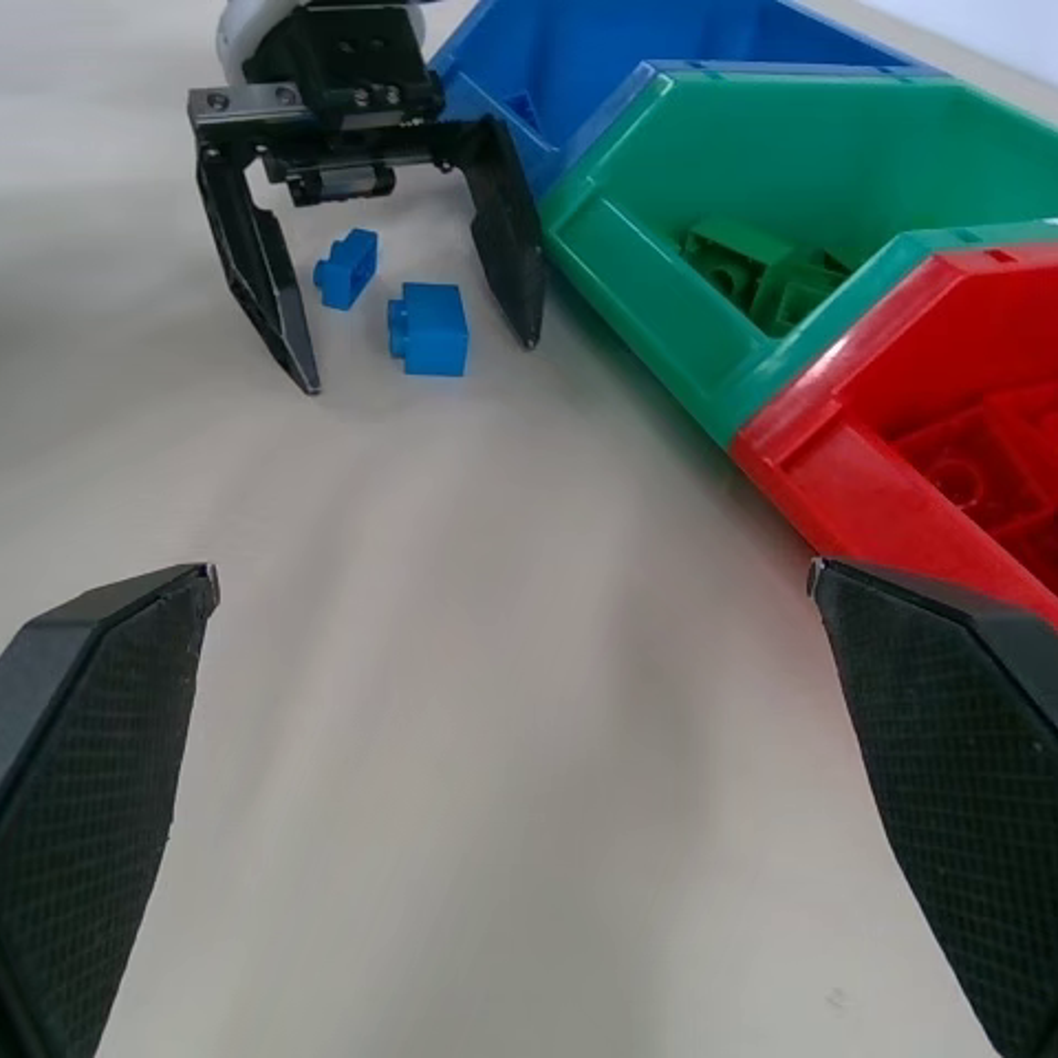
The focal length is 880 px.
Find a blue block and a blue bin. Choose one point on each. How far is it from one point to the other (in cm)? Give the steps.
Blue block: pixel (428, 325), depth ≈ 27.0 cm
Blue bin: pixel (536, 65), depth ≈ 36.9 cm
Difference across the image ≈ 14.0 cm
Depth difference = 36.9 − 27.0 = 9.9 cm
Distance = √(difference across the image² + depth difference²) = √(14.0² + 9.9²) = 17.1 cm
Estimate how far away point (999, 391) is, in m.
0.242
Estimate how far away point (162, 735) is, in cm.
8.5
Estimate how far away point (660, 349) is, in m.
0.250
